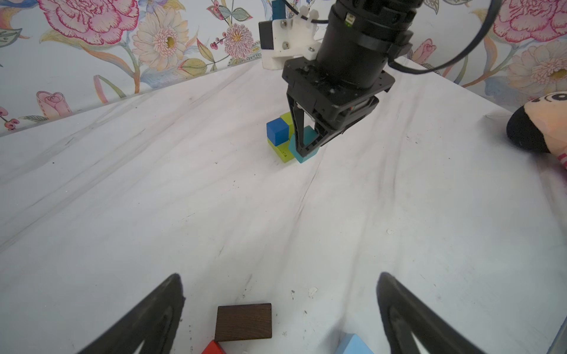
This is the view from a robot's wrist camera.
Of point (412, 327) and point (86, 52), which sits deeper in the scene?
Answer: point (86, 52)
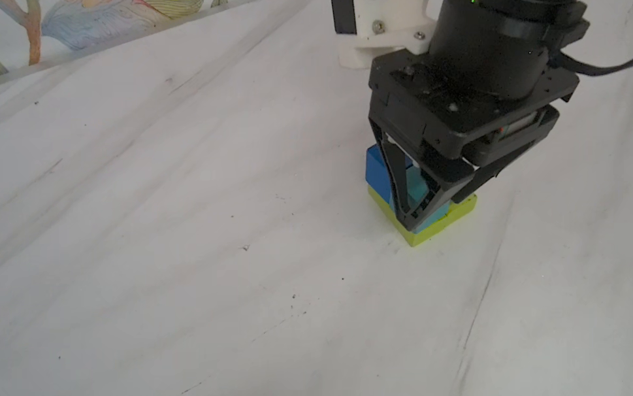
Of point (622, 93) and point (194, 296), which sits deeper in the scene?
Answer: point (622, 93)
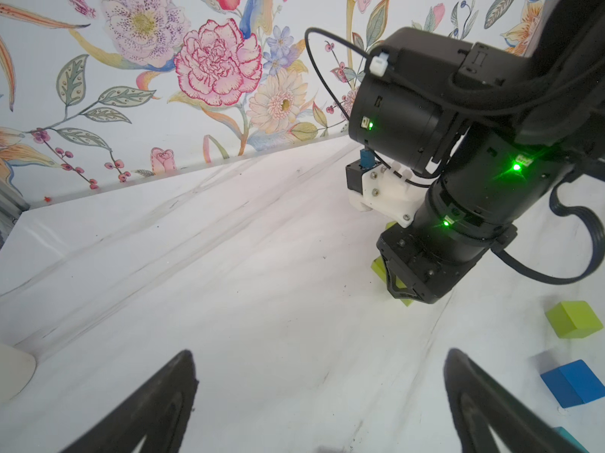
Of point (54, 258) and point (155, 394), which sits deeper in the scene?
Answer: point (54, 258)
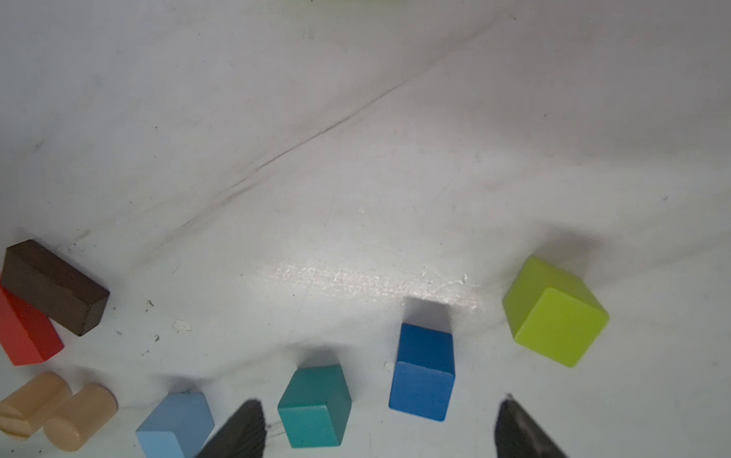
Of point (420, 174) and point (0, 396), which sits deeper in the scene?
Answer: point (0, 396)
